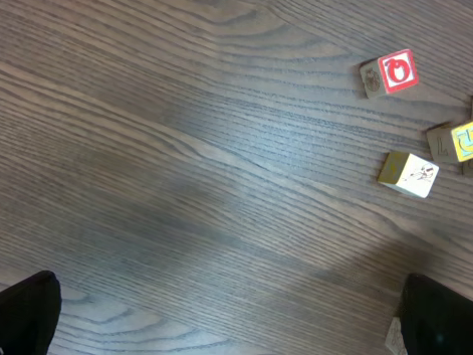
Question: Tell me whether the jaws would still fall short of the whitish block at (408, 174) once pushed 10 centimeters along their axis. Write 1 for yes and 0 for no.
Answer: 1

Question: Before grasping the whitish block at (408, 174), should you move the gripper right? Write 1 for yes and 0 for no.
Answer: 1

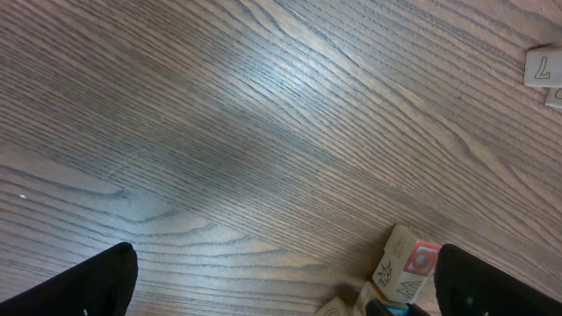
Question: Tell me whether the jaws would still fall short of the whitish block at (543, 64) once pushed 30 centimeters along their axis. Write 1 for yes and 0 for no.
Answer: 0

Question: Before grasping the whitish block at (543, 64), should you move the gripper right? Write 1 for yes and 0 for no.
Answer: 1

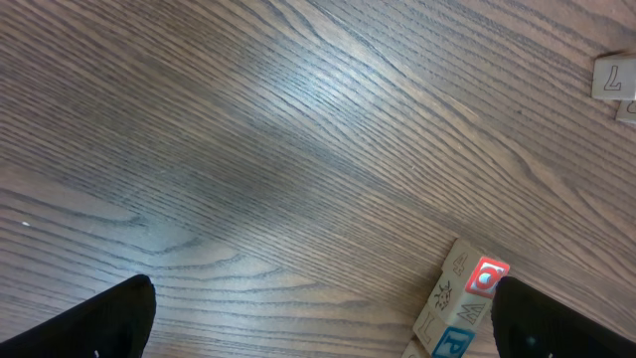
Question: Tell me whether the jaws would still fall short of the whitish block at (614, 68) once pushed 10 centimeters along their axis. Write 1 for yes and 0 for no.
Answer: 1

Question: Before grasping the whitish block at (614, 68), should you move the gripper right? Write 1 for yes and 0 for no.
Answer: 1

